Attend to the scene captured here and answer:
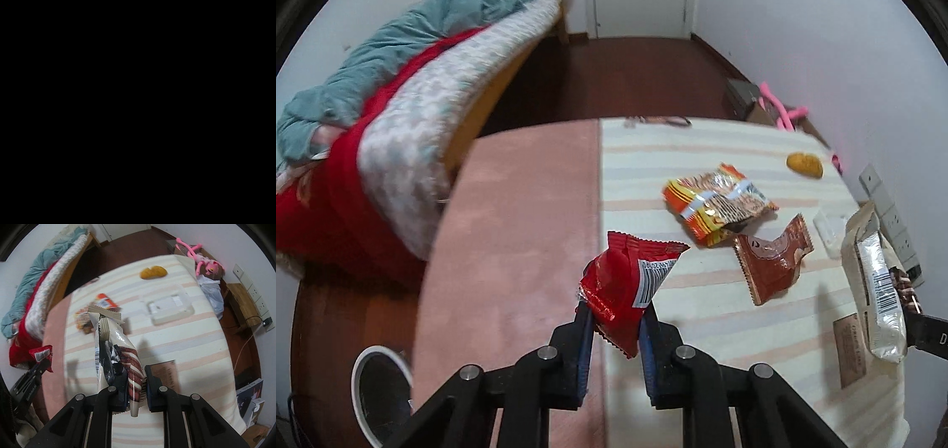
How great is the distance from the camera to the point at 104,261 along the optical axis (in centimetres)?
110.9

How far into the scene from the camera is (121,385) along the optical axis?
0.08 m

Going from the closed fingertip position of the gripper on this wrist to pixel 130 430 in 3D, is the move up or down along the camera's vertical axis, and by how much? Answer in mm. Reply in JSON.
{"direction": "down", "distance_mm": 146}

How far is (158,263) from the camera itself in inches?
9.43

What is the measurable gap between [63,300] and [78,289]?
0.275ft

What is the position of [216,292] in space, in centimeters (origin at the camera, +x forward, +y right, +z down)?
(47.1, 48.3, -29.7)

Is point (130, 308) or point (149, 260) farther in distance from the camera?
point (149, 260)

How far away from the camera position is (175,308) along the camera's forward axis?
0.19 m

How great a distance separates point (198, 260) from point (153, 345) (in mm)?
732

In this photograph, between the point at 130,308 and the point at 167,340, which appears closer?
the point at 167,340

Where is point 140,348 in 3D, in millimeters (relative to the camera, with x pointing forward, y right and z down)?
(194, 6, 14)

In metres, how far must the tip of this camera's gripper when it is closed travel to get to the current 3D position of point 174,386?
0.08

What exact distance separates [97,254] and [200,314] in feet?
6.47

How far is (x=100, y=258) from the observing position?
117.9 centimetres

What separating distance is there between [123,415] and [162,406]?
15.4 centimetres

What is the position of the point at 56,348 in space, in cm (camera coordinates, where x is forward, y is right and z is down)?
(27.1, -26.0, 2.4)

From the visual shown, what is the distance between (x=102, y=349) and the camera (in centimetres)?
9.9

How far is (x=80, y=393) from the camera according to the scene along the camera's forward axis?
0.683ft

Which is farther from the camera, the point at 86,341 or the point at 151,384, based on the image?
the point at 86,341

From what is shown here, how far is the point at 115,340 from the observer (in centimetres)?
9.8

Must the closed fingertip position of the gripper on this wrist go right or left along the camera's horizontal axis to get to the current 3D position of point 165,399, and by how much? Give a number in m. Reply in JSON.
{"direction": "right", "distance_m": 0.018}

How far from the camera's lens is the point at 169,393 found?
67mm

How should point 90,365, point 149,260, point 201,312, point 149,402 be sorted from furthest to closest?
point 149,260 → point 90,365 → point 201,312 → point 149,402

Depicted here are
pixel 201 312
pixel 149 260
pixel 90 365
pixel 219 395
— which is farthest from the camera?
pixel 149 260

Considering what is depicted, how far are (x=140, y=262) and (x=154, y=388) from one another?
0.33 m

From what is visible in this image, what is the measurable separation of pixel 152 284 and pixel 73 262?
3.178 ft

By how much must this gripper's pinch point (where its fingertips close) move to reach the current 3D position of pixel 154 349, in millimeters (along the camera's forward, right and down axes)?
(56, 28, -21)
